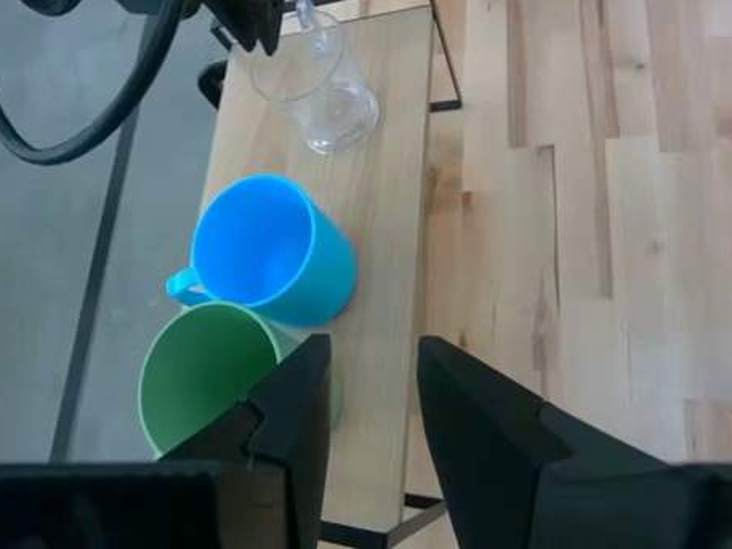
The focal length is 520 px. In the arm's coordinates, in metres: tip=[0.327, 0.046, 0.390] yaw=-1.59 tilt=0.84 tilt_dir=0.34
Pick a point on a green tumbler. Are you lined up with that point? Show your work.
Green tumbler: pixel (212, 397)
Spot straight below the gripper: (513, 463)
Error right in the image ~ -0.155 m
Error up in the image ~ 0.029 m
Image right, in the arm's axes = (cos(yaw), sin(yaw)) = (cos(-1.59), sin(-1.59)) = (-0.019, -1.000)
Image up, in the arm's axes = (-sin(yaw), cos(yaw)) = (1.000, -0.019)
Move = error right * image right + error up * image up = -0.155 * (-0.019, -1.000) + 0.029 * (1.000, -0.019) = (0.032, 0.154) m
Target = tip + move = (0.327, 0.046) + (0.032, 0.154) = (0.359, 0.200) m
Distance to move = sqrt(0.032**2 + 0.154**2) = 0.157 m
Lined up (within 0.02 m)? 0.157 >= 0.02, so no
